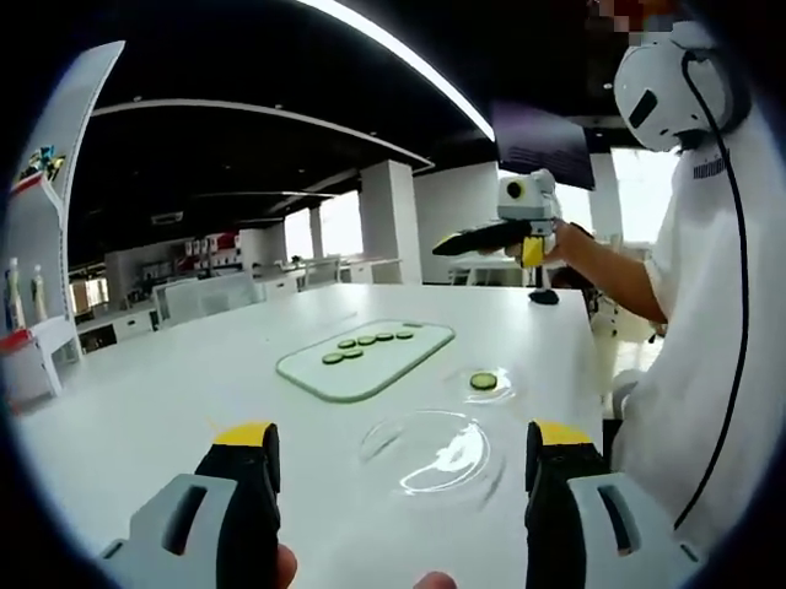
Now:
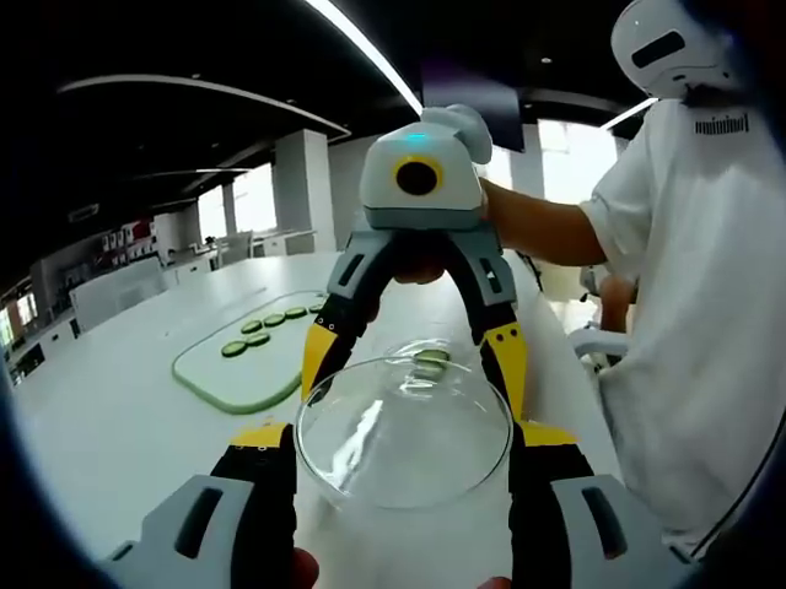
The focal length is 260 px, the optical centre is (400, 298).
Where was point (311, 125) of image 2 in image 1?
[395, 157]
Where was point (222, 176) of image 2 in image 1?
[309, 199]
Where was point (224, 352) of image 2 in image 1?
[324, 360]
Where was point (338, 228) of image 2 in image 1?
[424, 259]
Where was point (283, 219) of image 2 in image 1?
[369, 245]
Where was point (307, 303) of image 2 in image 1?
[395, 330]
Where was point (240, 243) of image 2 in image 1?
[327, 266]
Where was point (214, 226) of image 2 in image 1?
[300, 246]
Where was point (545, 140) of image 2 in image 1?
[620, 170]
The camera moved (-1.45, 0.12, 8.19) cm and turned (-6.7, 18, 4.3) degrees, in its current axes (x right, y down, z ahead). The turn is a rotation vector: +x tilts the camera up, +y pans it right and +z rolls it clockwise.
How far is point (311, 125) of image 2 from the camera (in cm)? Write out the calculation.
In image 1: (395, 157)
Lens distortion: too large to triangulate
Estimated depth ≈ 360.5 cm
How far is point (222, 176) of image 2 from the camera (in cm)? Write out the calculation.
In image 1: (309, 199)
Lens distortion: too large to triangulate
Estimated depth ≈ 453.2 cm
